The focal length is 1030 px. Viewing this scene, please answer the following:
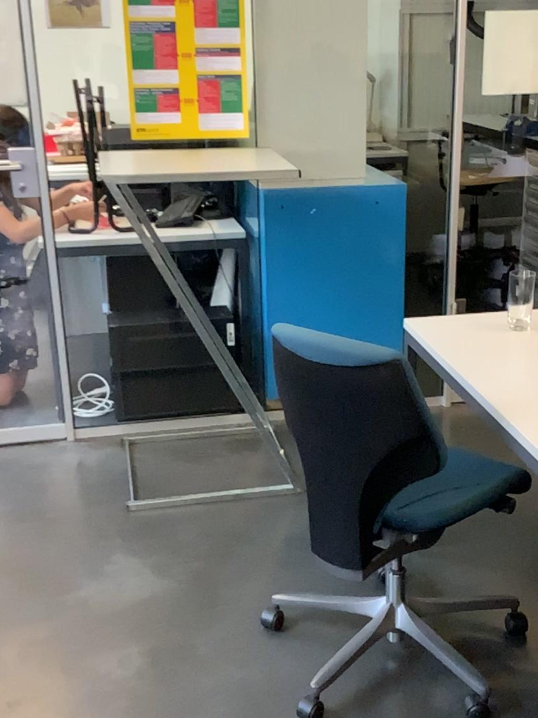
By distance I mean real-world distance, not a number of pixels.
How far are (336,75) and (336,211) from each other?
0.50 meters

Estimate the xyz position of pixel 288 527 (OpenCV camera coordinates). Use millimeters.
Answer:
(62, 535, 3281)

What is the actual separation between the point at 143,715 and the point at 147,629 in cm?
36

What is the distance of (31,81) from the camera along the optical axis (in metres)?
3.58

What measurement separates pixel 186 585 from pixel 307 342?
115 cm

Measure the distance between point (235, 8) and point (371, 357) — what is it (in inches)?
82.7

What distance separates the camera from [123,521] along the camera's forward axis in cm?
336

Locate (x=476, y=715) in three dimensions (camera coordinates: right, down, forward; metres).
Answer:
(0.48, 0.82, 2.34)

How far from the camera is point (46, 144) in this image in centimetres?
361

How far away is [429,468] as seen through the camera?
7.39ft

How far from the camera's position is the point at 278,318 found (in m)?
4.06

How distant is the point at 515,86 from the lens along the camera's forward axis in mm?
3972

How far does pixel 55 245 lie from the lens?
397cm

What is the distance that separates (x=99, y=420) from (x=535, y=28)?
2.28 metres

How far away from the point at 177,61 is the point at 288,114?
469 mm

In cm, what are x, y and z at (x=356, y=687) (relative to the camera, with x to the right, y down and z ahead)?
(21, 79, 246)

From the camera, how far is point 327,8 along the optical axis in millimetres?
3774

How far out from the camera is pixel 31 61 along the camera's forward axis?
11.7ft
